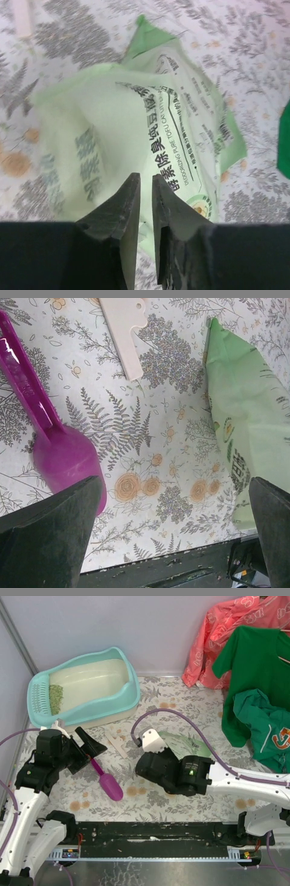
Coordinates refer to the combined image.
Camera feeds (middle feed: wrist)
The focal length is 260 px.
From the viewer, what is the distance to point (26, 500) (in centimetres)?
28.7

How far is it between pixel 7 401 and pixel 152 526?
0.25m

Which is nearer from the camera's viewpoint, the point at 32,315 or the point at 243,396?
the point at 32,315

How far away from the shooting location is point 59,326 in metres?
0.27

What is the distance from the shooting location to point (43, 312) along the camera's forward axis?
263 mm

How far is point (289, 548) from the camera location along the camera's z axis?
0.291ft

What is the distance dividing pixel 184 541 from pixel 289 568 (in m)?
0.38

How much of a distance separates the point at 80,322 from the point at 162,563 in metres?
0.36

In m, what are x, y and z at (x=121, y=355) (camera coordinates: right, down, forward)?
(-0.026, -0.100, 0.308)

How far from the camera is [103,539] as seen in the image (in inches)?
13.77

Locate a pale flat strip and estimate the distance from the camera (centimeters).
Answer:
[123, 333], 30.1 centimeters

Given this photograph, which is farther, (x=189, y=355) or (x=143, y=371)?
(x=189, y=355)

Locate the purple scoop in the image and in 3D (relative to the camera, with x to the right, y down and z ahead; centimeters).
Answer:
[62,455], at (-7.6, 1.2, 25.9)

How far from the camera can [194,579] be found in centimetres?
48.2

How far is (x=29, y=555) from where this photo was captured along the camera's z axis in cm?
8.2

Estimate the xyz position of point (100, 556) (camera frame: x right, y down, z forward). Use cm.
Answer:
(-5.7, 14.9, 35.2)

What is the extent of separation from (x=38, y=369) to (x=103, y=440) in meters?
0.10

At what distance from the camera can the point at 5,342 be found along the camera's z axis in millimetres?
238

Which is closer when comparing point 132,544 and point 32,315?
point 32,315
